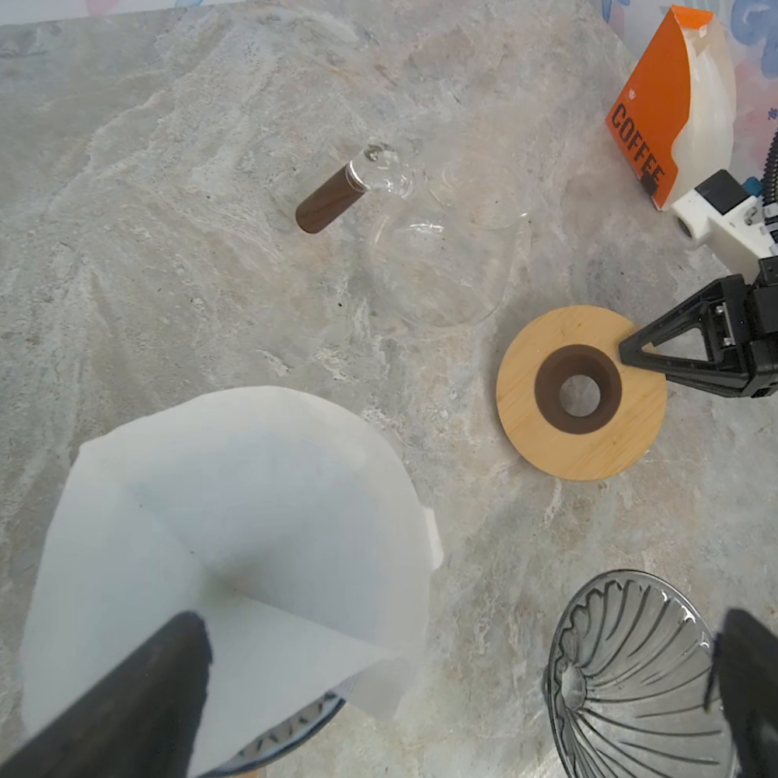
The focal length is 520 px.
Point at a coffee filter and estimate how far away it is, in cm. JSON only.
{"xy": [228, 507], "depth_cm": 19.2}
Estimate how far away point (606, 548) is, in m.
0.381
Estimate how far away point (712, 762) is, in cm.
28.2
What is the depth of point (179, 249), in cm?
36.6
